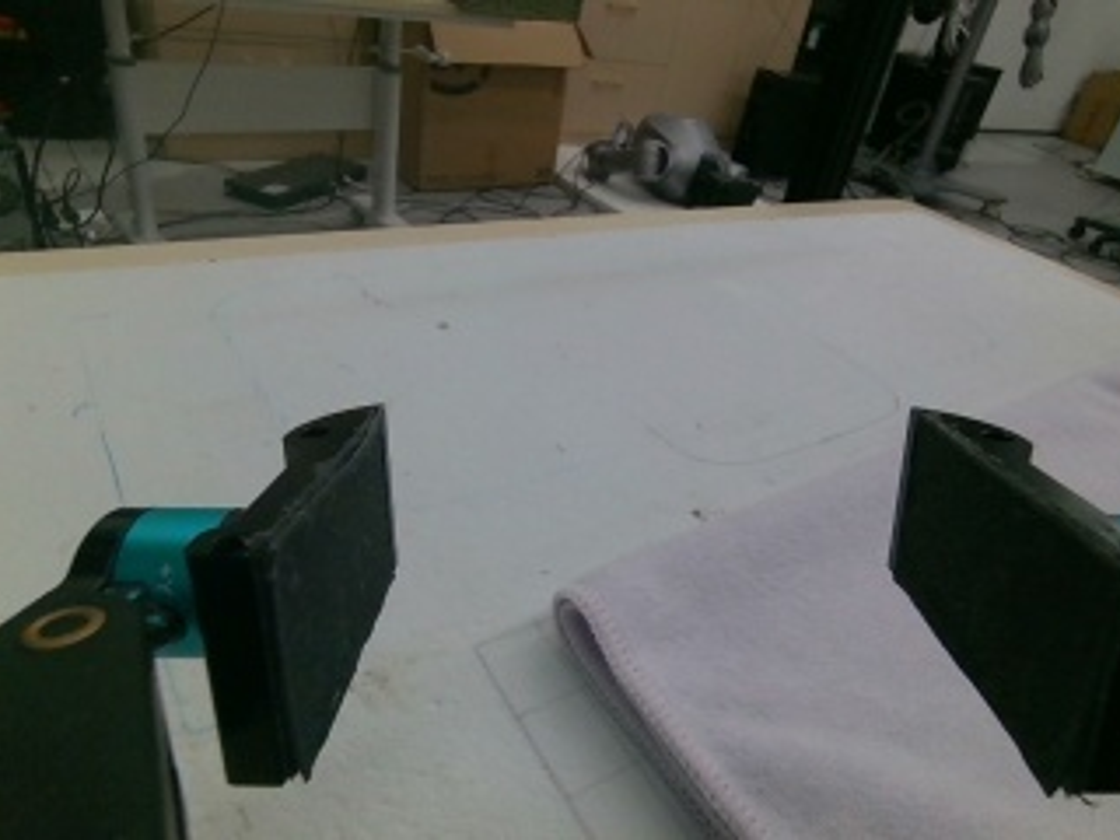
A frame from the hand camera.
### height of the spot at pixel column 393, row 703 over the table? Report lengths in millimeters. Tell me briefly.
The spot at pixel column 393, row 703 is 0 mm above the table.

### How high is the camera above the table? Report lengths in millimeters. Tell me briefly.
The lens's height over the table is 168 mm.

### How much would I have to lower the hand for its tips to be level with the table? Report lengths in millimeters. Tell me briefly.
The fingertips are 101 mm off the table.

